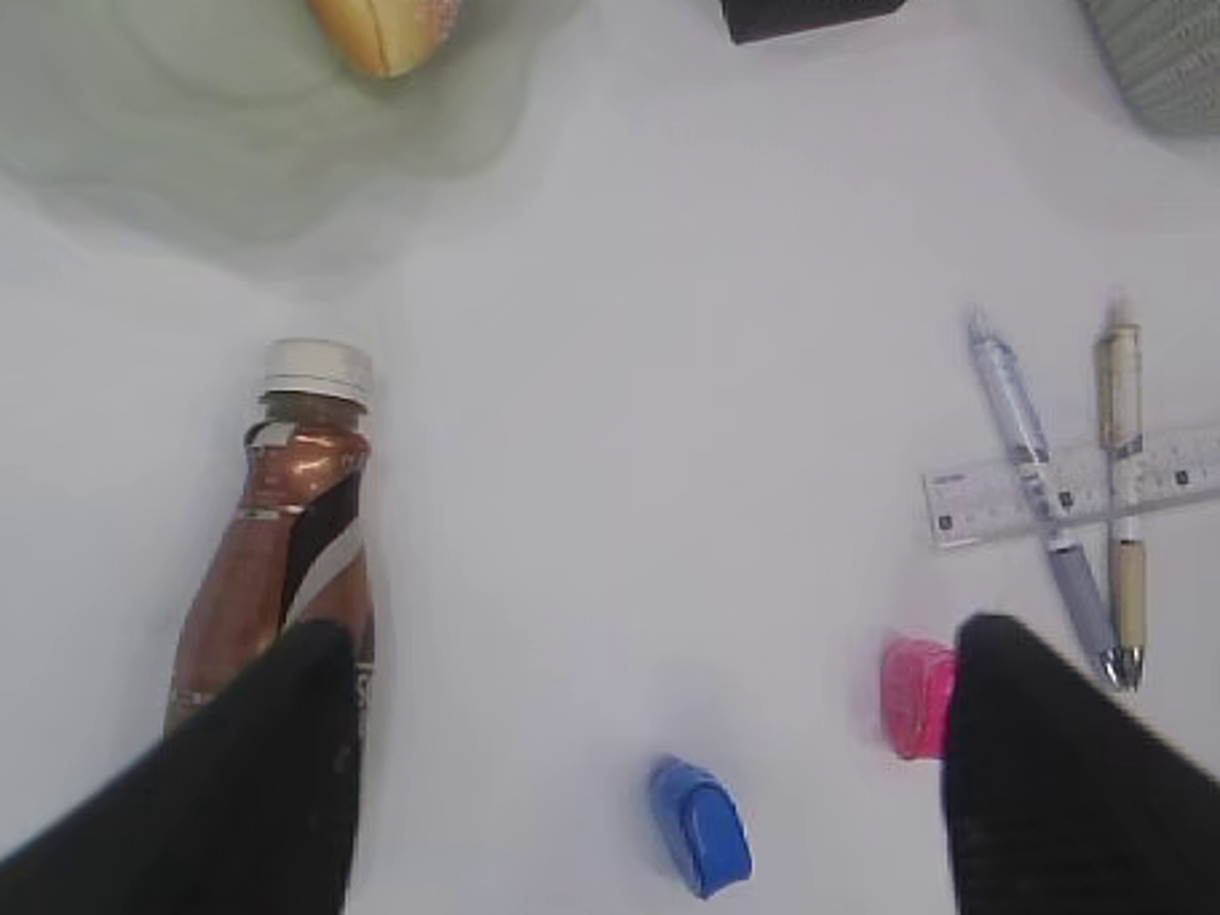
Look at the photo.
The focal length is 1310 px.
Question: To drag the bottle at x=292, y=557 across to the blue sharpener, does it go up or down in the image?
Answer: down

Question: Looking at the picture, would you say the blue sharpener is left or right of the bottle?
Answer: right

